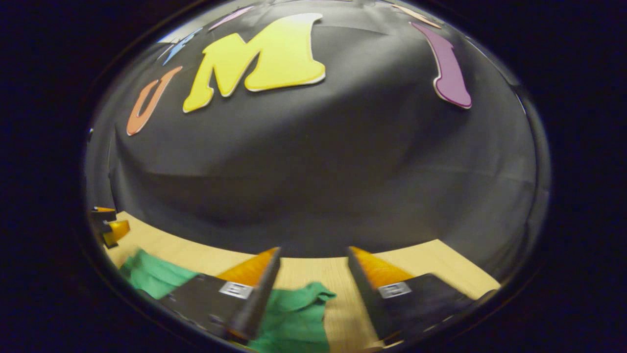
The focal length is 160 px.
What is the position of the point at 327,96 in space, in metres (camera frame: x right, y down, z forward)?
(0.019, -0.142, 0.202)

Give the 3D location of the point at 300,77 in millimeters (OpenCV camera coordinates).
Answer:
(-22, -184, 195)

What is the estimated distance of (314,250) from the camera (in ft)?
0.953

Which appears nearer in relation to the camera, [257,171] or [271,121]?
[271,121]

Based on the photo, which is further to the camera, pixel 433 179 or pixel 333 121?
pixel 433 179

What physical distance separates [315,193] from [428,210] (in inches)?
9.36

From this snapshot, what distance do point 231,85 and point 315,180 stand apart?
25.3 cm

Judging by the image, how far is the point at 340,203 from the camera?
259 mm

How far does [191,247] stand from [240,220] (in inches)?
6.62

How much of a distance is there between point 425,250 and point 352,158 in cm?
30.3

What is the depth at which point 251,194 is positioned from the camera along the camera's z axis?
0.252 metres

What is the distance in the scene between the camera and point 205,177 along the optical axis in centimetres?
23.7

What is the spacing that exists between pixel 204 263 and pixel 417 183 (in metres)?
0.445

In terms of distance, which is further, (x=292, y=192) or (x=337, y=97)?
(x=292, y=192)

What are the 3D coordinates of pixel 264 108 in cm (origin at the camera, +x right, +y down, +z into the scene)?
(-7.7, -12.6, 21.0)

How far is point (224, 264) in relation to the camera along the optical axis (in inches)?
8.80

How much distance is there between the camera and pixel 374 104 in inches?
7.92

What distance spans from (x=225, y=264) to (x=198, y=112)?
1.112ft

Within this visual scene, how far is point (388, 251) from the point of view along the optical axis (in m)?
0.289

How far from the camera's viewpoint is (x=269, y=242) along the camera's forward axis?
28.5 cm

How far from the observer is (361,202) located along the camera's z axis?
0.257 meters
